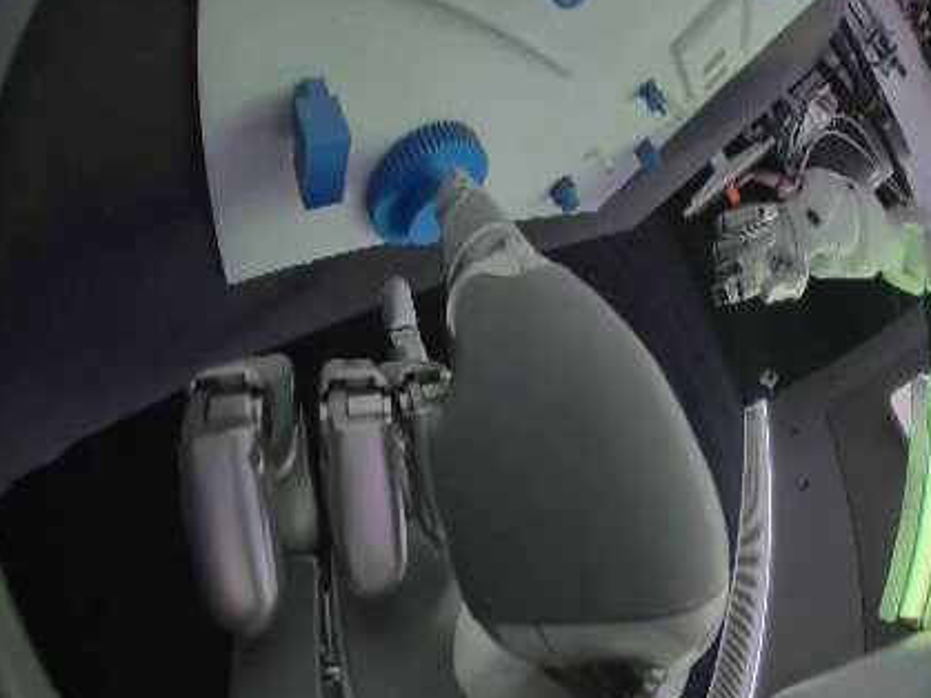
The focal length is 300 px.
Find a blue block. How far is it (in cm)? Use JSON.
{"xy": [318, 141], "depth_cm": 6.3}
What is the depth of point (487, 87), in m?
0.112
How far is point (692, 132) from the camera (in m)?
0.300
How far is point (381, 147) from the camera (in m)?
0.108
